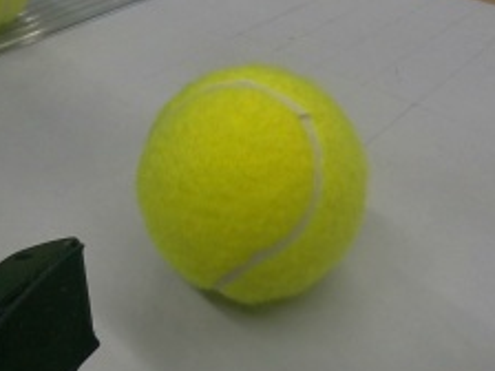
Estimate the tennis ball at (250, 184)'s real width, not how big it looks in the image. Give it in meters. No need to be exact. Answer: It measures about 0.06 meters.
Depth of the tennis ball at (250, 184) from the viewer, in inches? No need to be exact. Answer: Somewhere near 4 inches.
